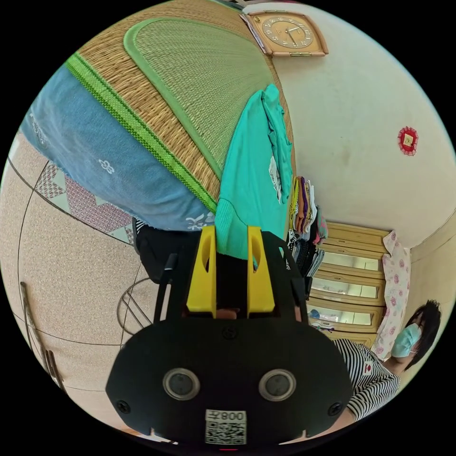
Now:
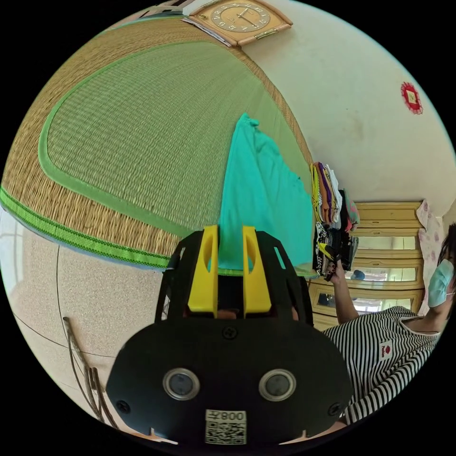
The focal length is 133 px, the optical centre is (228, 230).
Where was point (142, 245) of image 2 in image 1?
[184, 161]
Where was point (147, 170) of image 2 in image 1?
[206, 107]
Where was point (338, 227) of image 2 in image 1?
[307, 239]
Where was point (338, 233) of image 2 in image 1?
[306, 244]
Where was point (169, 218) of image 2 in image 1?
[211, 151]
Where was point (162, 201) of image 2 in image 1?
[209, 135]
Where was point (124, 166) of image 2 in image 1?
[193, 91]
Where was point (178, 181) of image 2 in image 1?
[222, 130]
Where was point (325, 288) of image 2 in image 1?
hidden
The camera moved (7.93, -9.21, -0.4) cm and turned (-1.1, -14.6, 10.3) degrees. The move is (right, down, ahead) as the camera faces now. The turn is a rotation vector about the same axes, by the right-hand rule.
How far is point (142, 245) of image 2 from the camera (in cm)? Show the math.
In image 1: (184, 161)
Lens distortion: too large to triangulate
Estimated depth ~ 14.4 cm
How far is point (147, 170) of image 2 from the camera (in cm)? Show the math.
In image 1: (206, 107)
Lens distortion: too large to triangulate
Estimated depth ~ 14.5 cm
